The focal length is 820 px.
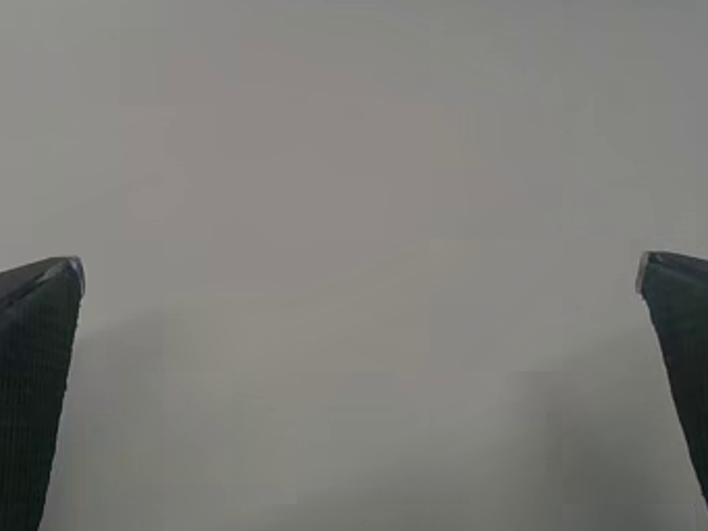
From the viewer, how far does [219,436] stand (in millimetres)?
112

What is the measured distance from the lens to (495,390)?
12.4 centimetres

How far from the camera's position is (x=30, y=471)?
8.2cm

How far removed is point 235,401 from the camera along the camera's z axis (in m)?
0.116

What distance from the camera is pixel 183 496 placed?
0.105 m

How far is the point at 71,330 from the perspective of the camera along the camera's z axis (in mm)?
96

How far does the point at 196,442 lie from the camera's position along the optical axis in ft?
0.361

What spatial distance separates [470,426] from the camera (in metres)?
0.121

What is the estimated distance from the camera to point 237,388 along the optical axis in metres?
0.117

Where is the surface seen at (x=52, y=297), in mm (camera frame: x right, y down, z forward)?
(-34, 4, 90)
